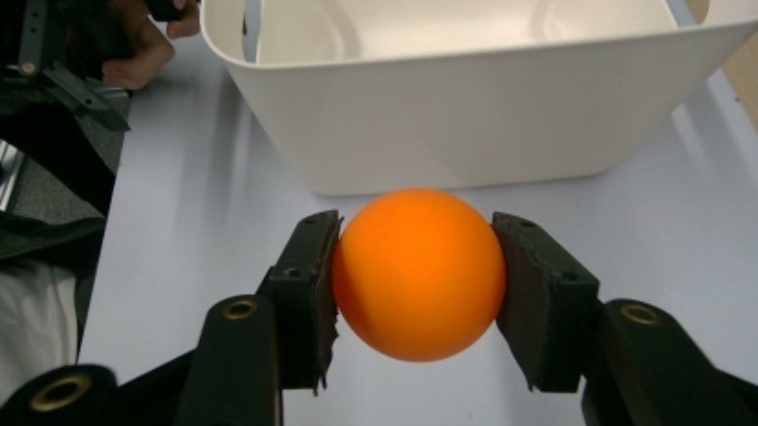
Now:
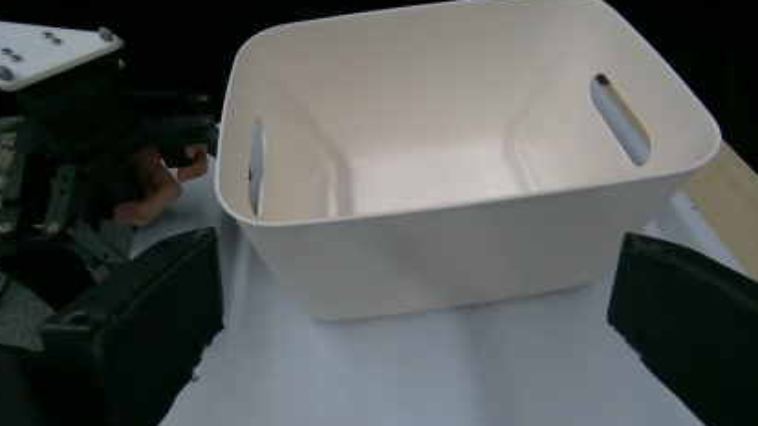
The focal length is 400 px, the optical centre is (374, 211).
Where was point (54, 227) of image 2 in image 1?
[29, 68]
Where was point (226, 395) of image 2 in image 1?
[227, 260]
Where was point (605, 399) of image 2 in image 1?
[601, 284]
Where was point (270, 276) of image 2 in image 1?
[271, 151]
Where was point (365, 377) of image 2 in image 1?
hidden
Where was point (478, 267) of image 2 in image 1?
[489, 140]
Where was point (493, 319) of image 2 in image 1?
[498, 202]
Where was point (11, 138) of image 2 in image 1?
out of view
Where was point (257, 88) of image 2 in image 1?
out of view
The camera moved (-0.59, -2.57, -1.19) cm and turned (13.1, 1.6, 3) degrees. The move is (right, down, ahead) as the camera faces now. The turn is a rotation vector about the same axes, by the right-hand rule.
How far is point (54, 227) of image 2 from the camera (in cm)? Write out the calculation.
In image 1: (29, 68)
Lens distortion: small
With the camera's turn undone = (29, 68) rotated by (-13.1, -1.6, -3) degrees = (22, 180)
Disparity in y = 180 − 227 = -47 px
Pixels from centre = 180 − 211 = -31 px
Depth = (focal length × move down − pixels from centre × move ahead) / disparity = (400 × (-2.57) − (-31) × (-1.19)) / (-47) = (-1028 − 36.89) / (-47) = -1064.89 / (-47) = 22.7 cm
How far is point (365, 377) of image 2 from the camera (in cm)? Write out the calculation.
In image 1: hidden, so can't triangulate
Depth by eye ≈ 28.3 cm
